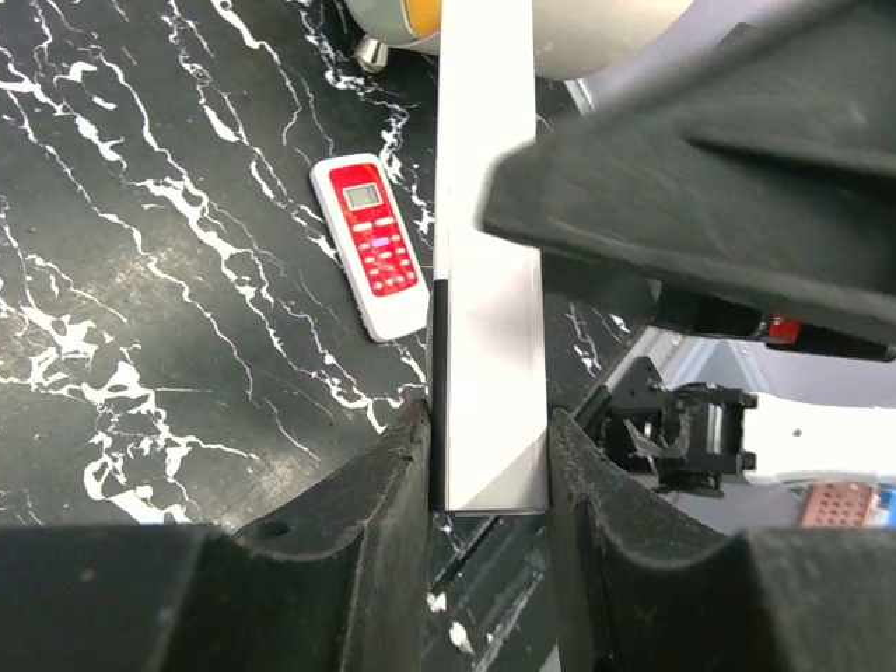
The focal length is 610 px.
The long white remote at (347, 178) is roughly 54 mm across.
